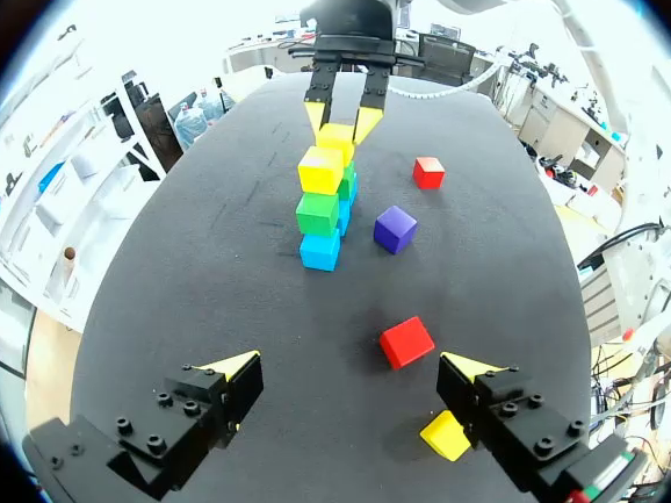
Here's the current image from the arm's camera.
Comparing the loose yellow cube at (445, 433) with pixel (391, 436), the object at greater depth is pixel (391, 436).
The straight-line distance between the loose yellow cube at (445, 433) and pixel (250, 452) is 15.7 centimetres.
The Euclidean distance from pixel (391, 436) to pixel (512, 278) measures 20.7 centimetres.
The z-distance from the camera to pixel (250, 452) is 14.3 centimetres.
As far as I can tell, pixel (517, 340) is 18.1 centimetres from the camera.
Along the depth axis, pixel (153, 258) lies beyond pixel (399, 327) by 8.4 centimetres.
